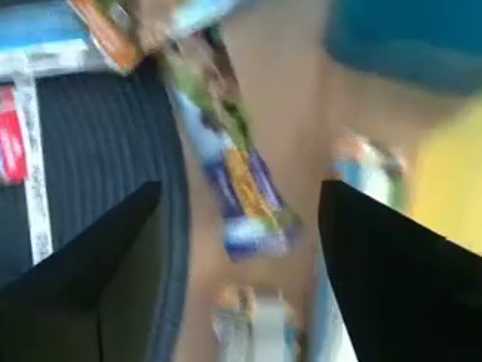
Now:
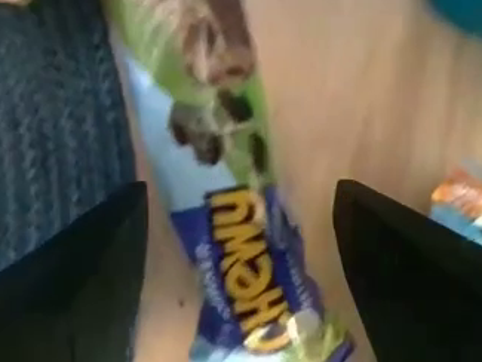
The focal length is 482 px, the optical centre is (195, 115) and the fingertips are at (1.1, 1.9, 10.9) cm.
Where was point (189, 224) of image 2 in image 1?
[212, 171]
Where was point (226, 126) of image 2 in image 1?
[226, 118]
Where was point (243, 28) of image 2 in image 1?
[232, 73]
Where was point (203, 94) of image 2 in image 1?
[215, 103]
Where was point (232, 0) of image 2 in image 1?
[225, 60]
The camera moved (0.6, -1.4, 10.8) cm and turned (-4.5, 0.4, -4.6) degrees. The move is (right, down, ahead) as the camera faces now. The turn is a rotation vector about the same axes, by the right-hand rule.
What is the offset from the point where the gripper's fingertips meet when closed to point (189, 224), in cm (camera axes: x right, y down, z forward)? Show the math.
In image 1: (212, 171)
Lens distortion: small
Without the rotation = (212, 171) rotated by (4.5, -0.4, 4.6) degrees = (206, 134)
Shift in y = 134 - 224 = -90 px
Pixels from centre = 134 - 115 = 19 px
Depth = (focal length × move down - pixels from centre × move ahead) / shift = (482 × (-1.4) - 19 × 10.8) / (-90) = (-674.8 - 205.2) / (-90) = -880 / (-90) = 9.8 cm
Right of the camera = (x - centre x) × depth / focal length = (189 - 195) × 9.8 / 482 = -0.1 cm
Down from the camera = (y - centre y) × depth / focal length = (224 - 115) × 9.8 / 482 = 2.2 cm
From the fingertips = (right, down, depth) - fingertips = (-0.1, 2.2, 9.8) - (1.1, 1.9, 10.9) = (-1.2, 0.3, -1.1) cm
Would the fingertips close on that exact spot? yes
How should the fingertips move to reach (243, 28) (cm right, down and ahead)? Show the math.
In image 1: (232, 73)
Lens distortion: small, but there's too little parallax to triangulate reliably
Estimated depth ≈ 10.6 cm
Right of the camera = (x - centre x) × depth / focal length = (243 - 195) × 10.6 / 482 = 1.1 cm
Down from the camera = (y - centre y) × depth / focal length = (28 - 115) × 10.6 / 482 = -1.9 cm
From the fingertips = (right, down, depth) - fingertips = (1.1, -1.9, 10.6) - (1.1, 1.9, 10.9) = (0.0, -3.8, -0.3) cm
Would the fingertips close on that exact spot? no
